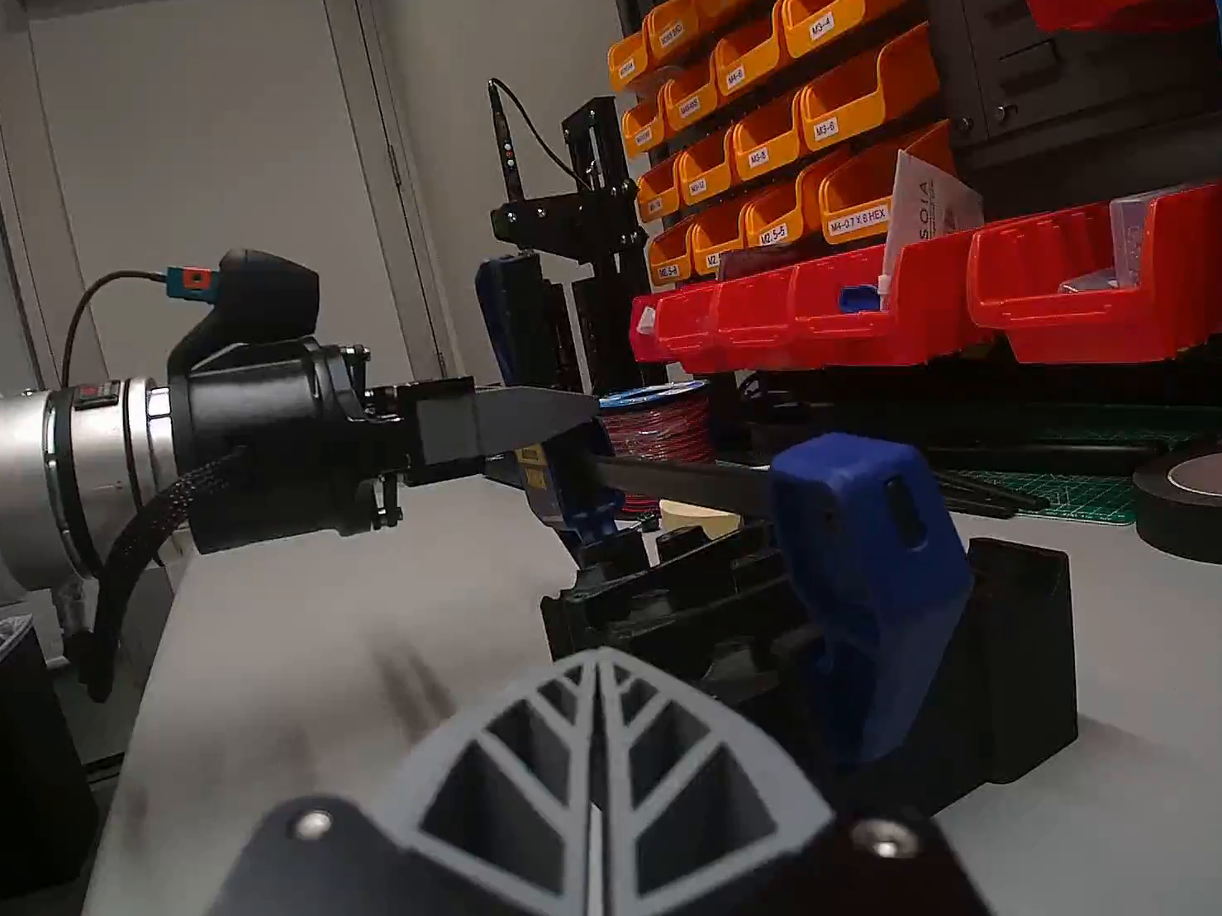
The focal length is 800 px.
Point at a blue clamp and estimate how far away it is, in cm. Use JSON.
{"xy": [877, 559], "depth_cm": 14.0}
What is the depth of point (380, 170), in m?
2.388
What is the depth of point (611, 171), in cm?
83.6
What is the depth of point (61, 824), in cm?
173.4
